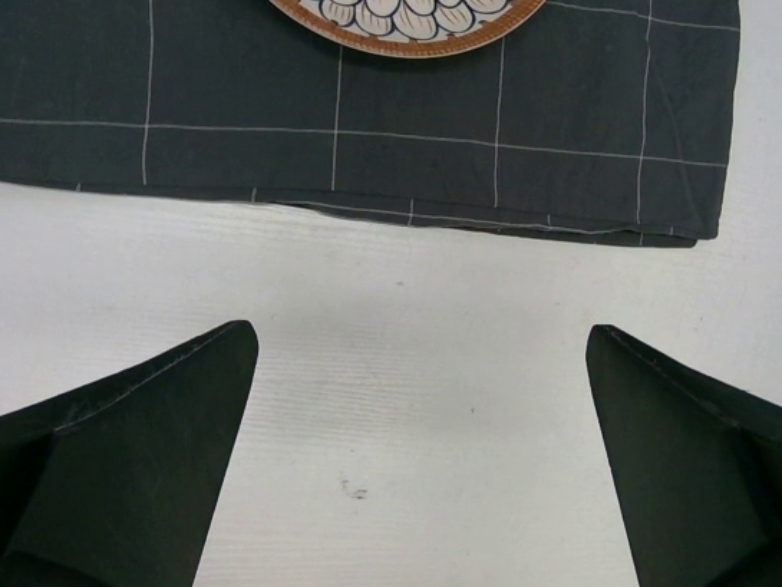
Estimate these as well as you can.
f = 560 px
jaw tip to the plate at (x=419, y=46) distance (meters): 0.197
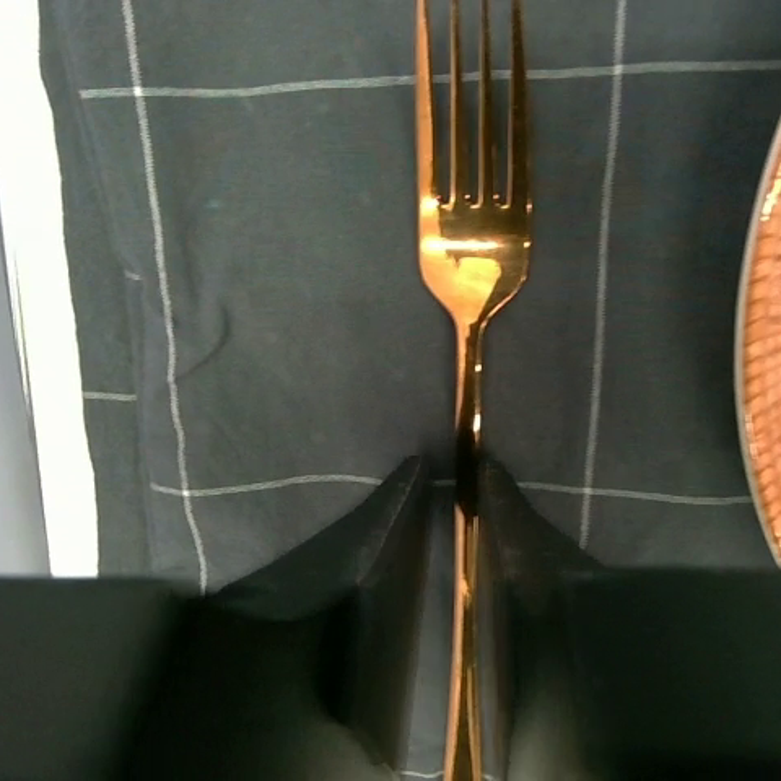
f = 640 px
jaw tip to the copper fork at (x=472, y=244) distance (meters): 0.053
